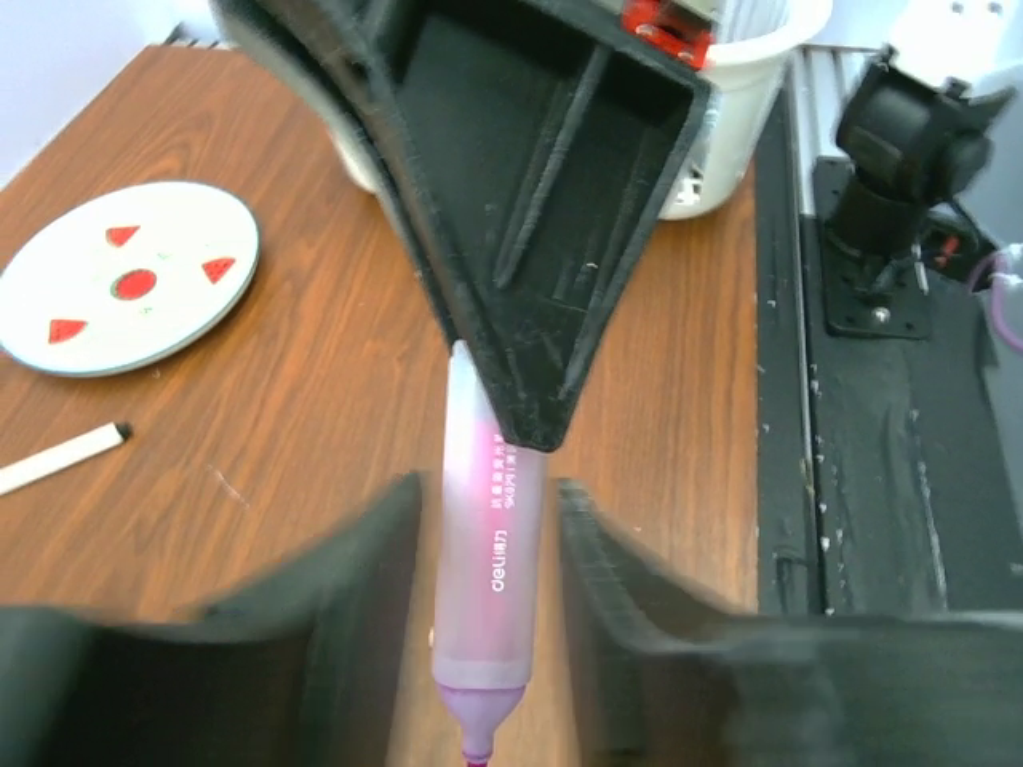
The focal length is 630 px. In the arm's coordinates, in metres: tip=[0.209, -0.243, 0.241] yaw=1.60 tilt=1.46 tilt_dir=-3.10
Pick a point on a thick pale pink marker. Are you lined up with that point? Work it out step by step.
Thick pale pink marker: pixel (496, 480)
Where the gripper would land if lowered straight down: (487, 491)
Offset right in the image ≈ 0.004 m
Offset up in the image ≈ -0.004 m
Image right, in the arm's axes = (cos(yaw), sin(yaw)) = (cos(1.60), sin(1.60)) = (-0.029, 1.000)
Image up, in the arm's axes = (-sin(yaw), cos(yaw)) = (-1.000, -0.029)
Move = offset right × image right + offset up × image up = 0.004 × (-0.029, 1.000) + (-0.004) × (-1.000, -0.029) = (0.004, 0.004) m
Target = tip + move = (0.209, -0.243) + (0.004, 0.004) = (0.213, -0.239) m
Length of the move = √(0.004² + 0.004²) = 0.006 m
Lined up (within 0.02 m)? 0.006 < 0.02, so yes
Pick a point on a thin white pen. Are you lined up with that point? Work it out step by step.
Thin white pen: pixel (55, 459)
Where the gripper would land if lowered straight down: (487, 491)
Offset right in the image ≈ -0.321 m
Offset up in the image ≈ 0.136 m
Image right, in the arm's axes = (cos(yaw), sin(yaw)) = (cos(1.60), sin(1.60)) = (-0.029, 1.000)
Image up, in the arm's axes = (-sin(yaw), cos(yaw)) = (-1.000, -0.029)
Move = offset right × image right + offset up × image up = -0.321 × (-0.029, 1.000) + 0.136 × (-1.000, -0.029) = (-0.127, -0.325) m
Target = tip + move = (0.209, -0.243) + (-0.127, -0.325) = (0.082, -0.568) m
Length of the move = √((-0.127)² + (-0.325)²) = 0.349 m
Lined up (within 0.02 m)? 0.349 ≥ 0.02, so no
